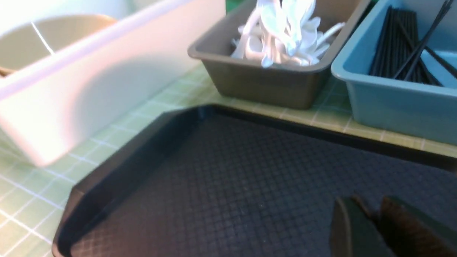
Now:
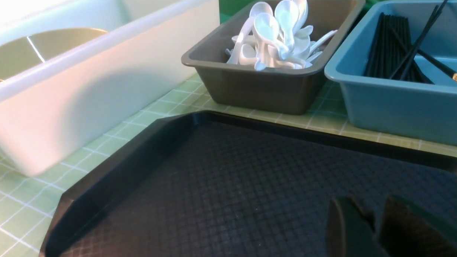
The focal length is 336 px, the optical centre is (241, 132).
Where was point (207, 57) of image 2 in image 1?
[212, 49]
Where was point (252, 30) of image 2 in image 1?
[258, 21]
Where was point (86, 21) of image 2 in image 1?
[90, 6]
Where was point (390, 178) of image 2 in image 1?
[392, 177]
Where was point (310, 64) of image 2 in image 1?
[316, 60]
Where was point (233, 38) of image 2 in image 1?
[239, 28]
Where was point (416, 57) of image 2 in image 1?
[423, 54]
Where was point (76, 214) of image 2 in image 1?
[87, 207]
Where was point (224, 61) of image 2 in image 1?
[230, 53]
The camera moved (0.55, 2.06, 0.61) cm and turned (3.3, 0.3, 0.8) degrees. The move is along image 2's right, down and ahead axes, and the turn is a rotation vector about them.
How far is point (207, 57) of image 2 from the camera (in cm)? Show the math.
Match in image 1: (212, 49)
Lens distortion: small
Corrected for the turn = (212, 49) rotated by (-3.3, -0.3, -0.8) degrees = (210, 70)
Shift in y = 70 - 57 = 13 px
Pixels from centre = 70 - 132 = -62 px
Depth = (focal length · move down - pixels from centre · move ahead) / shift = (336 · 2.06 - (-62) · 0.61) / 13 = (692.16 - (-37.82)) / 13 = 729.98 / 13 = 56.2 cm
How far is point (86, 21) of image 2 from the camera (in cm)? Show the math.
Match in image 1: (90, 6)
Lens distortion: small
Corrected for the turn = (90, 6) rotated by (-3.3, -0.3, -0.8) degrees = (89, 29)
Shift in y = 29 - 21 = 8 px, too small to triangulate
Depth by eye ≈ 80.3 cm
